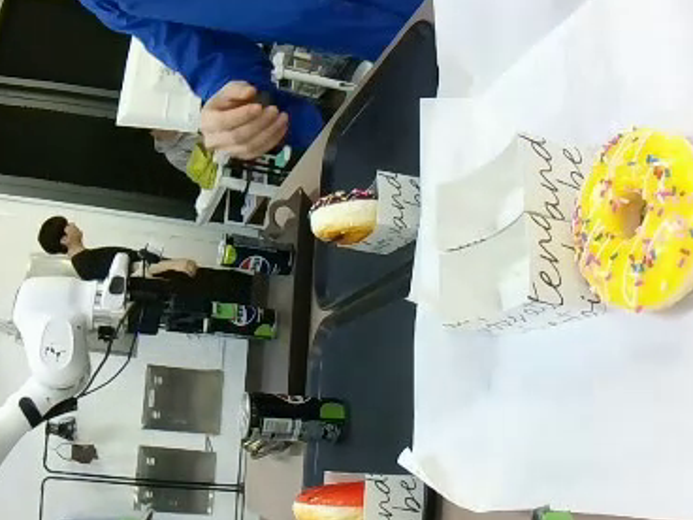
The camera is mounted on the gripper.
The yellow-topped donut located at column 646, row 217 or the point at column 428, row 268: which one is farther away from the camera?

point at column 428, row 268

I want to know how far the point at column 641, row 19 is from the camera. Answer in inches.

13

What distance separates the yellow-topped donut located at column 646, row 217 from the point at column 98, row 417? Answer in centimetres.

331

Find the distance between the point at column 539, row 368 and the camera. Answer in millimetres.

390

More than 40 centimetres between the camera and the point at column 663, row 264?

No.

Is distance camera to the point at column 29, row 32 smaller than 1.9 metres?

No.

